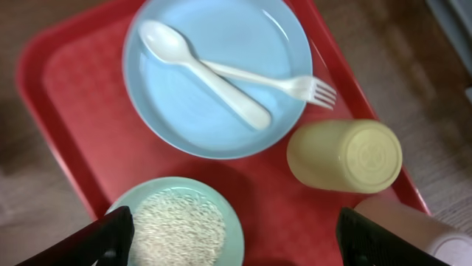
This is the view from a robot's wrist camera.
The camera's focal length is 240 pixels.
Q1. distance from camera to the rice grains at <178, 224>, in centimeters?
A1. 22.9 centimeters

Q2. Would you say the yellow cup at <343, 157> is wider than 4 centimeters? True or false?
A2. true

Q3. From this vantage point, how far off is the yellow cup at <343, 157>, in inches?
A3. 6.9 inches

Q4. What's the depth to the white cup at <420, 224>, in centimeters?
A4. 19.7 centimeters

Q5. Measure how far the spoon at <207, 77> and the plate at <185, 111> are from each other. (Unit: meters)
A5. 0.041 meters

